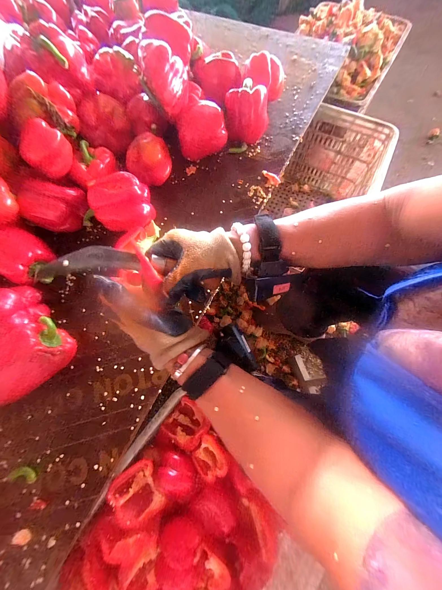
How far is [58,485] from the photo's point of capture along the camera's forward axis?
0.32 meters

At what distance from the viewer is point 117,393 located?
1.157 feet

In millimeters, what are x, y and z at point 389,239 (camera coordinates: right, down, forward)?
(192, -64, 250)

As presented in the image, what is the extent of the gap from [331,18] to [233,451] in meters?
1.20

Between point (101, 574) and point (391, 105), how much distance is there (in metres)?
2.15

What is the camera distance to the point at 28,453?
1.091ft

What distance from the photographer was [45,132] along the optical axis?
1.148 ft

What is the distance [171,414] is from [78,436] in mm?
173

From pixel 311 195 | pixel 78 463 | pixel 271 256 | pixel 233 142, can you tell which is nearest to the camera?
pixel 271 256

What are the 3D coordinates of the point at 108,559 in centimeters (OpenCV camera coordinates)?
(-17.8, 41.8, 34.7)

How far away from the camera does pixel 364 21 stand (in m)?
0.71

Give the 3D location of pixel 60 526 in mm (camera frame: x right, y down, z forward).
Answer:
(-222, 320, 303)

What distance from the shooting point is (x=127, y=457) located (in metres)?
0.41

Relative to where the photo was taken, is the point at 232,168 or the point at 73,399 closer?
the point at 73,399

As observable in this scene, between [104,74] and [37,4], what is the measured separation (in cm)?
41.7

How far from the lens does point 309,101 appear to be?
517mm

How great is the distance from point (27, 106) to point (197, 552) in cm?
80.3

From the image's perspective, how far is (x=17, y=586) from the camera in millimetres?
284

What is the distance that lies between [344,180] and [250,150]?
0.52 metres

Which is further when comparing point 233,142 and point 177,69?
point 233,142

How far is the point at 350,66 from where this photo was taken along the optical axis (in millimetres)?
678

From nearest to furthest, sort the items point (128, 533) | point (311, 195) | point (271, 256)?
point (271, 256), point (128, 533), point (311, 195)

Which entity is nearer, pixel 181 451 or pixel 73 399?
pixel 73 399
